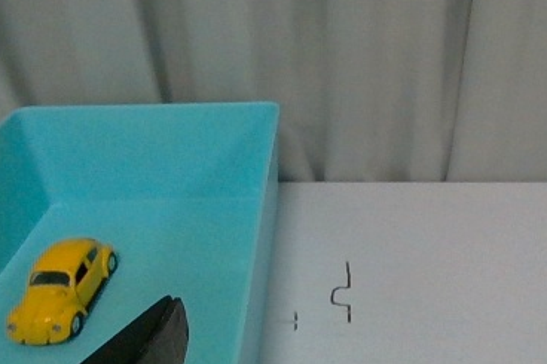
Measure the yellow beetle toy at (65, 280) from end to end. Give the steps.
True span ≈ 8.5 cm
Opposite edges: (32, 346), (86, 240)
Span in pixels = sqrt((86 - 32)^2 + (346 - 240)^2) = 119 px
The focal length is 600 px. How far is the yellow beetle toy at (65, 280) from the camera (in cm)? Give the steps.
Depth = focal length * true span / span in pixels = 600 * 8.5 / 119 = 42.9 cm
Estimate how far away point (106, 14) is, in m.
0.478
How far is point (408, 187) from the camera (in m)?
0.600
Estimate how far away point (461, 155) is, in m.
0.570
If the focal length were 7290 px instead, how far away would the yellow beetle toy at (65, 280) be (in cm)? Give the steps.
Depth = focal length * true span / span in pixels = 7290 * 8.5 / 119 = 520.7 cm
